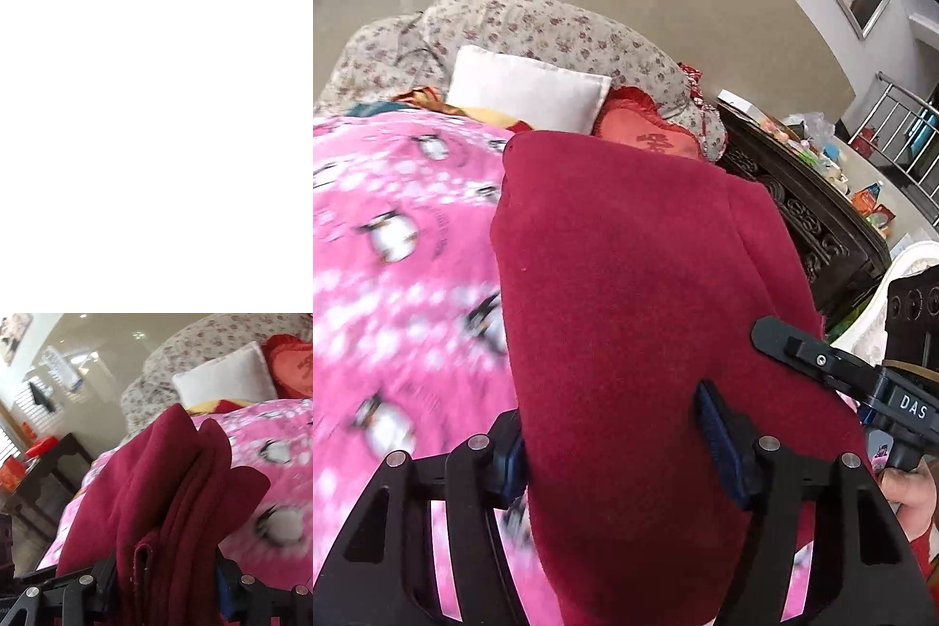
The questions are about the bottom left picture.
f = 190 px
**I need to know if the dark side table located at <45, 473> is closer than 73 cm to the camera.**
no

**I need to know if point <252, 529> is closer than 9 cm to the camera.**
no

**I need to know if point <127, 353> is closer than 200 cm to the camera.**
yes

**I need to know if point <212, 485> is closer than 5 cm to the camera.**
no

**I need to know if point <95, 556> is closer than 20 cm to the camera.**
yes

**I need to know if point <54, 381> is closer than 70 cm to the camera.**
no

